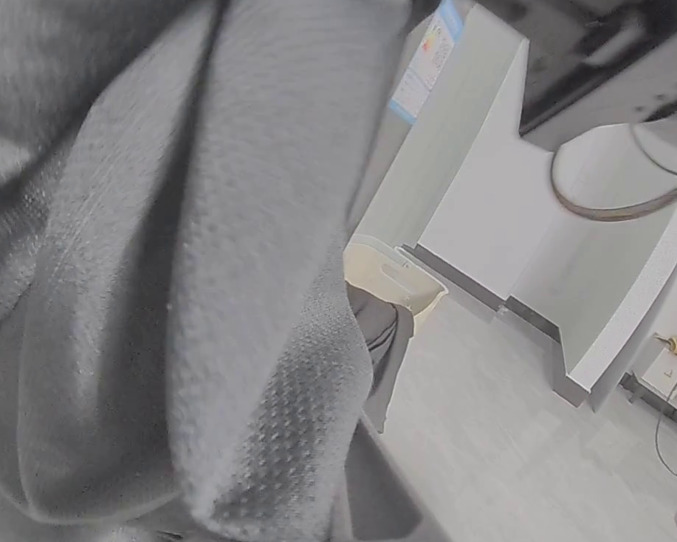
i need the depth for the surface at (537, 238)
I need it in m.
It's 2.28 meters away.
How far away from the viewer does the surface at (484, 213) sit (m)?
That's 2.38 meters.
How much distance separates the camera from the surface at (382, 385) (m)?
Approximately 0.61 meters.
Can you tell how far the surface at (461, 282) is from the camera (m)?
Its depth is about 2.52 meters.
